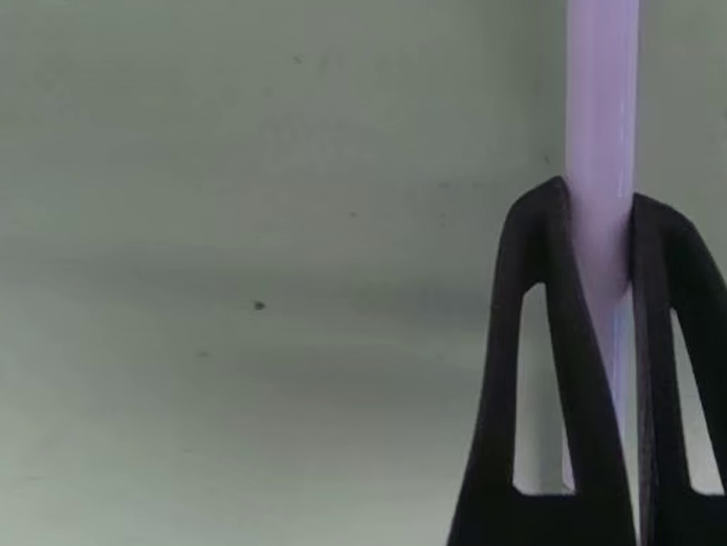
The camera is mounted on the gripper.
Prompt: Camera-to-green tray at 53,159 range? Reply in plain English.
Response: I'd estimate 0.150 metres.

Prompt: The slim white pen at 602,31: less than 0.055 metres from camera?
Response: no

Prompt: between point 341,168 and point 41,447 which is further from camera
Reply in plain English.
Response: That would be point 41,447.

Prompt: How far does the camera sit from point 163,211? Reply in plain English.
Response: 0.148 metres.

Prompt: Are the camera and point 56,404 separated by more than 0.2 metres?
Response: no

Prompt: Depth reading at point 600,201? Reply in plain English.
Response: Roughly 0.145 metres.

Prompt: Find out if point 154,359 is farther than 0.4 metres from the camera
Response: no

